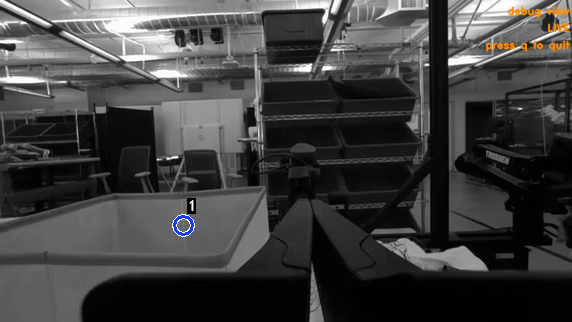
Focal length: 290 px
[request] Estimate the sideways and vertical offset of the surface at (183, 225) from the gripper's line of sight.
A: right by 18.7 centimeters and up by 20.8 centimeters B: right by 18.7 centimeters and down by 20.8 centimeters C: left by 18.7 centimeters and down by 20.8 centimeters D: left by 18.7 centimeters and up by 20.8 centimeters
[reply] C
